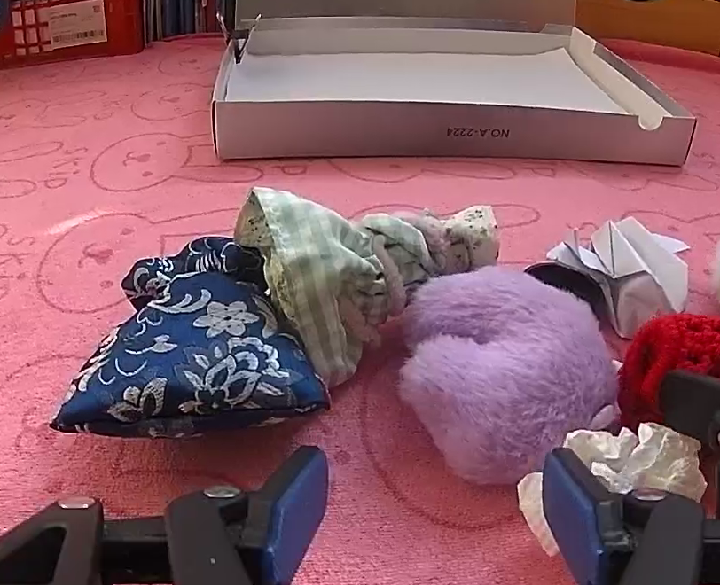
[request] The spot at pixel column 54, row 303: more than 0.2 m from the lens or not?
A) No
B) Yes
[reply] B) Yes
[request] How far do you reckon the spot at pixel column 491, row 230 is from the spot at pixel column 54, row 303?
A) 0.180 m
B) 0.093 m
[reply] A) 0.180 m
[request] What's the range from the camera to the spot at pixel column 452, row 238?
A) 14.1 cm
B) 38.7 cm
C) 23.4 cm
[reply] C) 23.4 cm
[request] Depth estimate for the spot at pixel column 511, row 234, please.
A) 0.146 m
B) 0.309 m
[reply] B) 0.309 m
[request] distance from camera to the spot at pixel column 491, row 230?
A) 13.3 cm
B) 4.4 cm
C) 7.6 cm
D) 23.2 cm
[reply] D) 23.2 cm
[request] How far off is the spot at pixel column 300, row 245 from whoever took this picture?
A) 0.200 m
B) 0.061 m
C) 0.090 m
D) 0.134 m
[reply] A) 0.200 m
